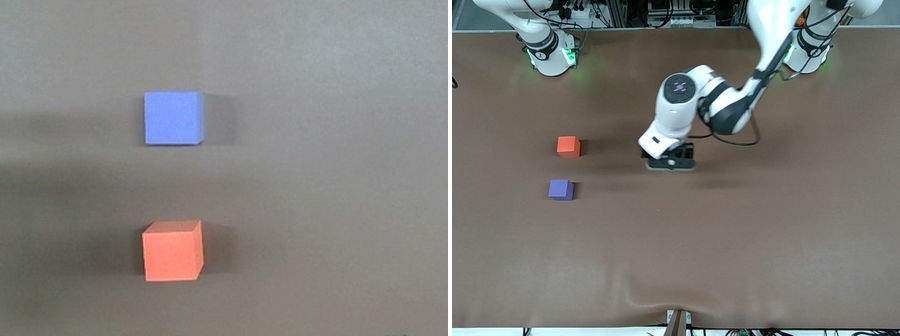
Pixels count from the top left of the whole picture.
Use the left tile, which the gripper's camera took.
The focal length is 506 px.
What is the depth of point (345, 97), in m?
0.633
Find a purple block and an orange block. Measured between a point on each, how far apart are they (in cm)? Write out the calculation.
Purple block: at (175, 118), depth ≈ 58.3 cm
Orange block: at (172, 249), depth ≈ 60.5 cm
Gap in the image plane ≈ 15.5 cm
Depth gap = 60.5 - 58.3 = 2.2 cm
Straight-line distance = sqrt(gap in the image plane^2 + depth gap^2) = sqrt(15.5^2 + 2.2^2) = 15.7 cm
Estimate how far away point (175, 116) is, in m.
0.582
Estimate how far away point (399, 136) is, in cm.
63.8
